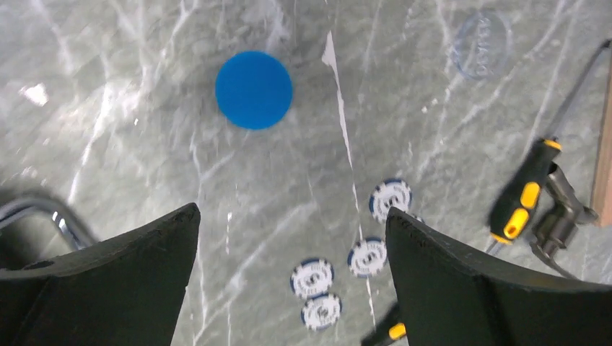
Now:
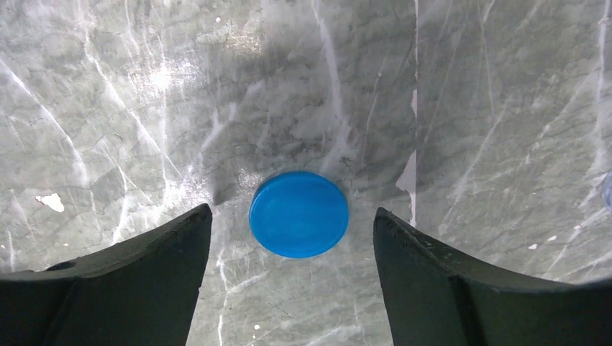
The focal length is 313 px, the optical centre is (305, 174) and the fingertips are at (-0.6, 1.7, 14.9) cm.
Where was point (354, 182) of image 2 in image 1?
[292, 59]
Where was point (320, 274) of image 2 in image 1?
[277, 150]
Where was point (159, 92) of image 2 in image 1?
out of view
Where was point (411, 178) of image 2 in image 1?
[331, 54]
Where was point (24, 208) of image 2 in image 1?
[7, 102]
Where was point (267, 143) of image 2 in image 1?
[224, 28]
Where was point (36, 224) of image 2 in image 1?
[17, 119]
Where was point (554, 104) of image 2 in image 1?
out of view
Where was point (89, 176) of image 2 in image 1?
[73, 64]
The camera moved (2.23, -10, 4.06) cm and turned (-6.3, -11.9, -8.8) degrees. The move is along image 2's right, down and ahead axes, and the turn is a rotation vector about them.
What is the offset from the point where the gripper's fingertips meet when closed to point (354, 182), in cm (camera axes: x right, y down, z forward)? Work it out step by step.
Same point in image 1: (292, 59)
Lens distortion: small
Corrected for the turn = (292, 59) rotated by (6.3, 11.9, 8.8) degrees = (380, 20)
Disparity in y = 20 - 182 = -162 px
Pixels from centre = 20 - 174 = -154 px
Depth = (focal length * move down - pixels from centre * move ahead) / disparity = (313 * (-10) - (-154) * 4.06) / (-162) = (-3130 - (-625.24)) / (-162) = -2504.76 / (-162) = 15.5 cm
Right of the camera = (x - centre x) * depth / focal length = (354 - 305) * 15.5 / 313 = 2.4 cm
Down from the camera = (y - centre y) * depth / focal length = (182 - 174) * 15.5 / 313 = 0.4 cm
From the fingertips = (right, down, depth) - fingertips = (2.4, 0.4, 15.5) - (-0.6, 1.7, 14.9) = (3.0, -1.3, 0.6) cm
Between the fingers? maybe
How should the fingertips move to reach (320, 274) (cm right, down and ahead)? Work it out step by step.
Same point in image 1: (277, 150)
Lens distortion: small
Corrected for the turn = (277, 150) rotated by (6.3, 11.9, 8.8) degrees = (349, 116)
Disparity in y = 116 - 274 = -158 px
Pixels from centre = 116 - 174 = -58 px
Depth = (focal length * move down - pixels from centre * move ahead) / disparity = (313 * (-10) - (-58) * 4.06) / (-158) = (-3130 - (-235.48)) / (-158) = -2894.52 / (-158) = 18.3 cm
Right of the camera = (x - centre x) * depth / focal length = (320 - 305) * 18.3 / 313 = 0.9 cm
Down from the camera = (y - centre y) * depth / focal length = (274 - 174) * 18.3 / 313 = 5.8 cm
From the fingertips = (right, down, depth) - fingertips = (0.9, 5.8, 18.3) - (-0.6, 1.7, 14.9) = (1.5, 4.1, 3.4) cm
Between the fingers? no
